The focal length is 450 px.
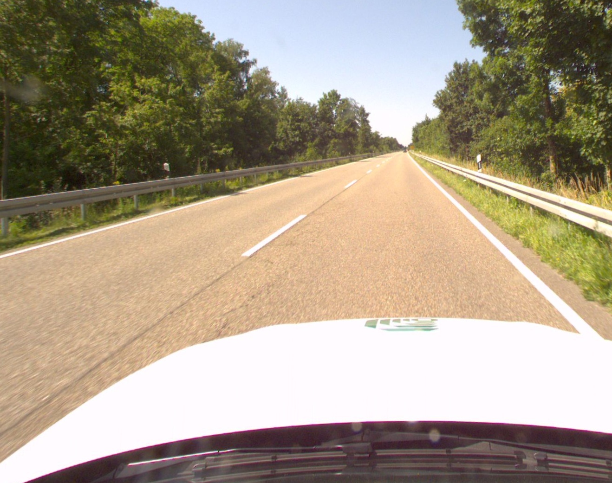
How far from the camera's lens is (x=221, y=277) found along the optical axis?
6013 mm

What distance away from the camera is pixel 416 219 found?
9683 millimetres

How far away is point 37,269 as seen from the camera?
284 inches

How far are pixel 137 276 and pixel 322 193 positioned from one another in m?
10.8

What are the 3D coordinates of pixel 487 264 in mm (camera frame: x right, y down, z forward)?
(2409, 333, 5825)

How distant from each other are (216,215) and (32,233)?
3561 mm

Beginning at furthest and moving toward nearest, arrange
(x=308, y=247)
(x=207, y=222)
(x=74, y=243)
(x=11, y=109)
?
(x=11, y=109)
(x=207, y=222)
(x=74, y=243)
(x=308, y=247)

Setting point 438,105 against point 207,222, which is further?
point 438,105

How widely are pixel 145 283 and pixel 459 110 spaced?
40117 mm

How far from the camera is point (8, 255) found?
824cm

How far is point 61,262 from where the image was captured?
759 cm

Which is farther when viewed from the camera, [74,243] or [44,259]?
[74,243]

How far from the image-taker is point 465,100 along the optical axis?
126 ft

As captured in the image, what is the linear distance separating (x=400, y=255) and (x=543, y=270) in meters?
2.01

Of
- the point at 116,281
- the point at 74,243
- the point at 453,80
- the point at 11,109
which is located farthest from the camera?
the point at 453,80

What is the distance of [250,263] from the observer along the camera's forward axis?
262 inches

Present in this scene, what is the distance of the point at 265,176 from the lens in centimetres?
2462

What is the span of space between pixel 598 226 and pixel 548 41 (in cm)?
968

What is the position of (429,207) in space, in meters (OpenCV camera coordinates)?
(3.30, -0.85, 11.67)

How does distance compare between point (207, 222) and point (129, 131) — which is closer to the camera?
point (207, 222)

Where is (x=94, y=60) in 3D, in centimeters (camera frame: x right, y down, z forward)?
(-1456, -1260, 3312)

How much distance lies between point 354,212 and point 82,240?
5.52m

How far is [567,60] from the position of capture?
12.3 meters
